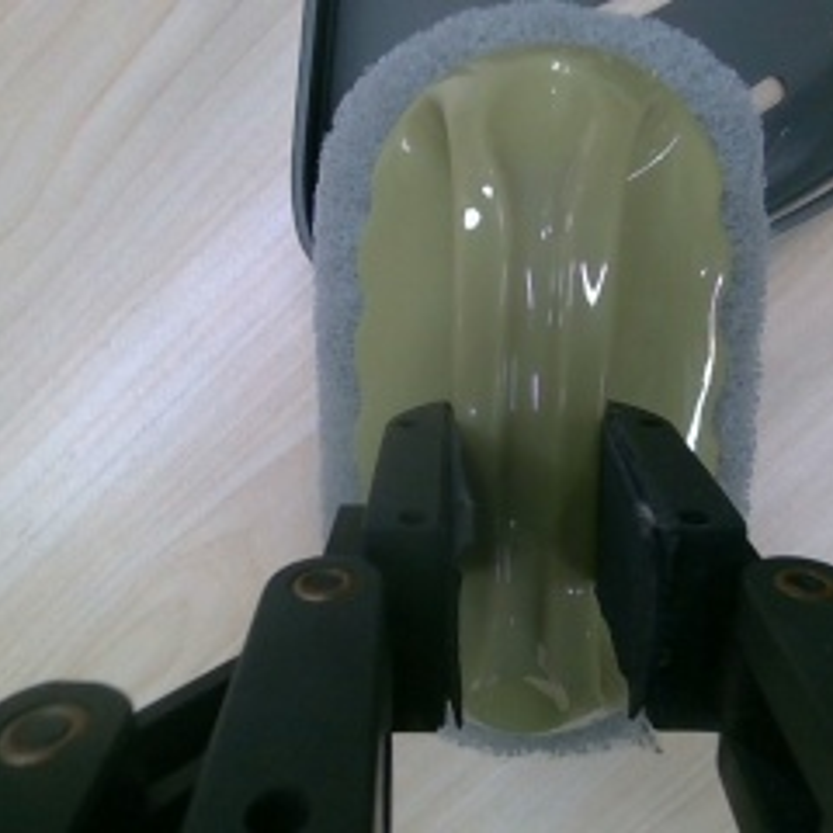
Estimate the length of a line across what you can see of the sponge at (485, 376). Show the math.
Actual span: about 7.5 cm
Endpoints: (321, 376), (754, 376)
Span in the image = 754 - 321 = 433 px
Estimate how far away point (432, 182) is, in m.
0.105
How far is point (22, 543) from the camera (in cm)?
22.8
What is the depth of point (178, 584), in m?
0.234
